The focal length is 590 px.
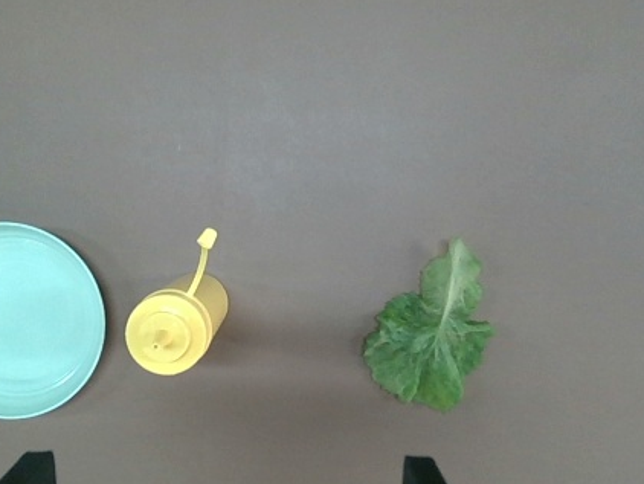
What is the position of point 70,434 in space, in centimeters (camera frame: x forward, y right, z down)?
(59.2, -26.2, 20.1)

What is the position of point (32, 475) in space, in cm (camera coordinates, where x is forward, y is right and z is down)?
(12.9, -6.6, 5.4)

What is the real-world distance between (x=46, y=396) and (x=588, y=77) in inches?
24.83

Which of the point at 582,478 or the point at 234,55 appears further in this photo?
the point at 582,478

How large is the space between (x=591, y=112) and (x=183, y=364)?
46.6 cm

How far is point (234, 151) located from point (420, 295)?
23.7 centimetres

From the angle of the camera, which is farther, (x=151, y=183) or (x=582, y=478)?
(x=582, y=478)

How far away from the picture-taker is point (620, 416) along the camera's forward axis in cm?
62.5

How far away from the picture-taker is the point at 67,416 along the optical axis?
591 millimetres

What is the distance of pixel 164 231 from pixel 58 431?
239mm

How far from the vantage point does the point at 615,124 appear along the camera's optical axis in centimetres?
61.3

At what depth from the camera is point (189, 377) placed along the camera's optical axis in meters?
0.597

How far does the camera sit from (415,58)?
0.598 meters

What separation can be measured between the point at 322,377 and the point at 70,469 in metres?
0.282

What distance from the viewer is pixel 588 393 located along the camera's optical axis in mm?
622

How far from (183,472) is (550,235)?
44.7 cm

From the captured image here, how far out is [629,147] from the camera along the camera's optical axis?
0.614m

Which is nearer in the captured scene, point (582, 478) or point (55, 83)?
point (55, 83)

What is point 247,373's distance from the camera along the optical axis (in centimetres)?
60.0

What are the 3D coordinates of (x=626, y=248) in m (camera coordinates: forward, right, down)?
(0.618, 0.306, 0.007)

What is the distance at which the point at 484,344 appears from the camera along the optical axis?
0.606 metres
